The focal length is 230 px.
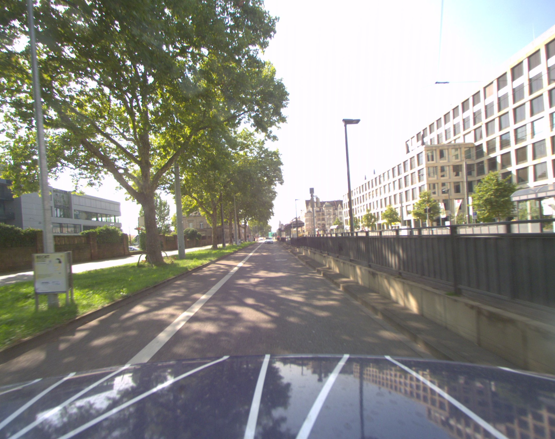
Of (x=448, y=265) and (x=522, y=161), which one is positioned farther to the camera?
(x=522, y=161)

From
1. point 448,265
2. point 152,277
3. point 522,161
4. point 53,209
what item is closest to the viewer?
point 448,265

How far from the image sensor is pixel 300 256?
16.6m

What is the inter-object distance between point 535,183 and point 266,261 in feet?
175

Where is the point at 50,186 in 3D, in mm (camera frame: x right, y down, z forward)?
(-16539, -2323, 16427)

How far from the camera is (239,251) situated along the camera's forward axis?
26.4 metres

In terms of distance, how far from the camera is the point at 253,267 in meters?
12.7

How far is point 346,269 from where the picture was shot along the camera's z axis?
7.34 meters

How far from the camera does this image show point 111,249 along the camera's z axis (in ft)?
72.7

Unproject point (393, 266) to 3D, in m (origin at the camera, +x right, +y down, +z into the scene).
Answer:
(2.32, 0.96, 4.76)

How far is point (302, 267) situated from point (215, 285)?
526 cm

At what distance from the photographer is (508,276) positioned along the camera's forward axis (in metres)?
2.50

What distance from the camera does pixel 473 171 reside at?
54.7 m

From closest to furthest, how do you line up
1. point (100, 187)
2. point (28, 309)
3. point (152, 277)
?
point (28, 309), point (152, 277), point (100, 187)

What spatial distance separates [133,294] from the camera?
6.21 m

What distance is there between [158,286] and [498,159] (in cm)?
6497

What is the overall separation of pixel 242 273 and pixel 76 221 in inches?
2739

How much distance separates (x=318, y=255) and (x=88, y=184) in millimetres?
18139

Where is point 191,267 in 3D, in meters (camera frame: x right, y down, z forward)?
(-4.48, 2.50, 11.77)

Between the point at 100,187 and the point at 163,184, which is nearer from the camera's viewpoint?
the point at 100,187

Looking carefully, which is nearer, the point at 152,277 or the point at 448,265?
the point at 448,265

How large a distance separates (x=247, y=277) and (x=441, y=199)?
190ft

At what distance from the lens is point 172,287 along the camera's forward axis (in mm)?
8031
